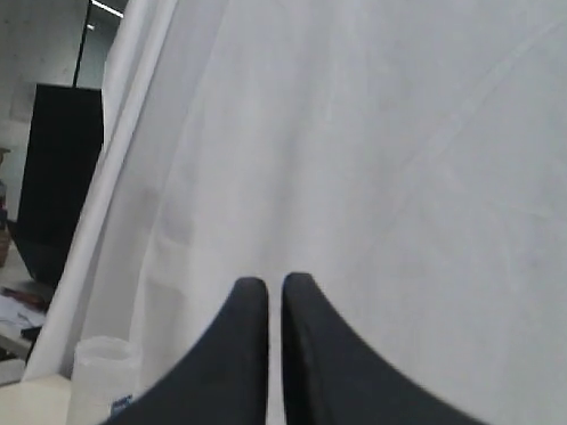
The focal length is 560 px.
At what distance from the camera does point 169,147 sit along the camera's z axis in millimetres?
908

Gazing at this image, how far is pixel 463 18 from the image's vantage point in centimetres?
76.0

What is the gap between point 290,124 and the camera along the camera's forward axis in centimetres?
83.8

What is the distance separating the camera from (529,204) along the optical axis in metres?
0.704

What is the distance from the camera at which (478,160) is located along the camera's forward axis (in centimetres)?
73.3

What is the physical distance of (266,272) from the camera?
838 mm

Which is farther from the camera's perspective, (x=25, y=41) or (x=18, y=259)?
(x=25, y=41)

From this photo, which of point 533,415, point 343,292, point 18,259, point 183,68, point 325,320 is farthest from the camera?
point 18,259

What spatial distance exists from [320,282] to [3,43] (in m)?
5.191

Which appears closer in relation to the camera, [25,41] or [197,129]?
[197,129]

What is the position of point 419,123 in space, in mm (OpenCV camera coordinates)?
(183, -121, 767)

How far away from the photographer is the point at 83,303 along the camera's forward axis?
99.2 cm

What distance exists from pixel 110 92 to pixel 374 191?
469 millimetres

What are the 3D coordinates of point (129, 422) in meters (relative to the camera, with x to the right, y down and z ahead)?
(-0.018, 0.024, 0.066)

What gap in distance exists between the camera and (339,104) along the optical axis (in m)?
0.813

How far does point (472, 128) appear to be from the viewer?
29.12 inches

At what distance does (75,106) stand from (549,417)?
3.639ft

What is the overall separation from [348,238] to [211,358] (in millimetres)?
716

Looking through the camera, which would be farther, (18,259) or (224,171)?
(18,259)

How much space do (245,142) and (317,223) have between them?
0.552 feet

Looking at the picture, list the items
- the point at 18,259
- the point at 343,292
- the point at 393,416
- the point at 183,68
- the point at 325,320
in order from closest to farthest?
the point at 393,416, the point at 325,320, the point at 343,292, the point at 183,68, the point at 18,259

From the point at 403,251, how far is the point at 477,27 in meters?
0.311

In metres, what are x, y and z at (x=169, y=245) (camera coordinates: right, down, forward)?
(-0.183, 0.053, 0.898)
